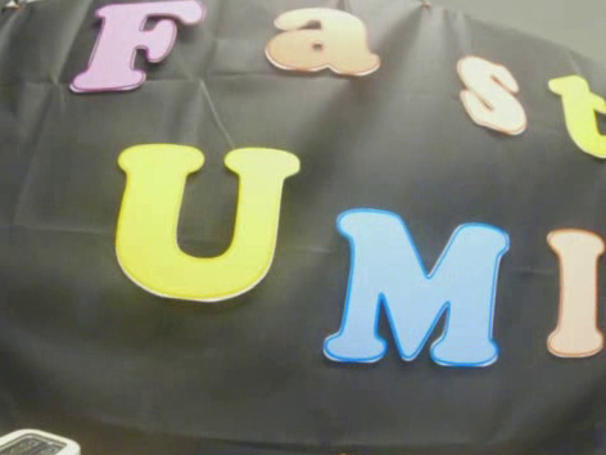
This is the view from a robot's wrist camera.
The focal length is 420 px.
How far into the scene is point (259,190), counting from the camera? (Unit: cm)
75.7 cm

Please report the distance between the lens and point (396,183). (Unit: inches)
31.2 in

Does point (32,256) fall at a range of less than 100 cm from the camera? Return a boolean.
True

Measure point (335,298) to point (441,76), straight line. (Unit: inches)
24.5 in

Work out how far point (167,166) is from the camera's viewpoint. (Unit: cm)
75.9 cm

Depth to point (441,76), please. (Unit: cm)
86.4 cm

